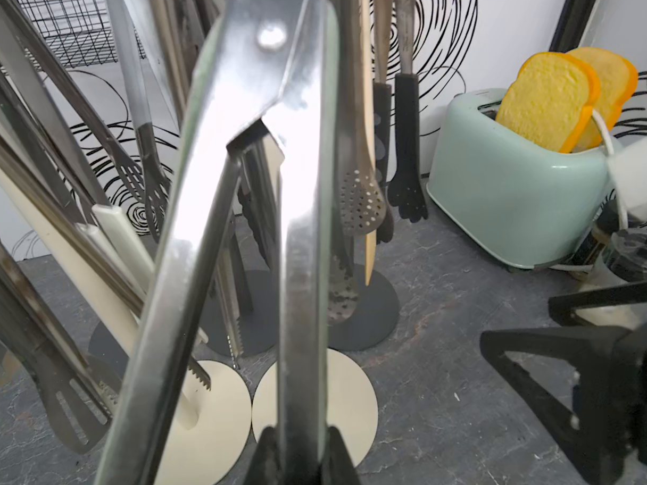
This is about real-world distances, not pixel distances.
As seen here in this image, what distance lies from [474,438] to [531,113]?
14.38 inches

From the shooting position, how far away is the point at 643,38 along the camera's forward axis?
53.5cm

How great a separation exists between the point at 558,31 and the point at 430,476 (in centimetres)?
67.3

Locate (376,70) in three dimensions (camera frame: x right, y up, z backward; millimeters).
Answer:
(36, 109, -245)

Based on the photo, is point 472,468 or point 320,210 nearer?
point 320,210

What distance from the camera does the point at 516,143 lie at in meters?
0.451

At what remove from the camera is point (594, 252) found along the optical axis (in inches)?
18.98

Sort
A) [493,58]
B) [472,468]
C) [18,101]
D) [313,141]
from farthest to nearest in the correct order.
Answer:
1. [493,58]
2. [472,468]
3. [18,101]
4. [313,141]

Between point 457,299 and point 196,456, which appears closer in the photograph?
point 196,456

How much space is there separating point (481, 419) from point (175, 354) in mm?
407

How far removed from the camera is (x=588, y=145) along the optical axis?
17.26 inches

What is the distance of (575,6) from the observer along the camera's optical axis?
1.937 feet

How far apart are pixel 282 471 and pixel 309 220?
0.049 m

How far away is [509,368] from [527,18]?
611mm

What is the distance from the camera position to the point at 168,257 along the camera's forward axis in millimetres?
71

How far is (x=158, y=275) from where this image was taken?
0.071 m

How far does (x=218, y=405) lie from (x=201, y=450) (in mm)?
46

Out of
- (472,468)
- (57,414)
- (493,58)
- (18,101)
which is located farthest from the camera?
(493,58)

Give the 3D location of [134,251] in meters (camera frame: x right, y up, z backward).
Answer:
(-0.108, -0.005, -0.197)

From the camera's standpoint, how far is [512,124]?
489 millimetres

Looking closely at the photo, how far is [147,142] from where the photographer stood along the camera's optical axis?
0.928 ft

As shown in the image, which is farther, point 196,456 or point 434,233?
point 434,233

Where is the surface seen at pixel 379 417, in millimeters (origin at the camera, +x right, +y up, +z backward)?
(59, -178, -397)
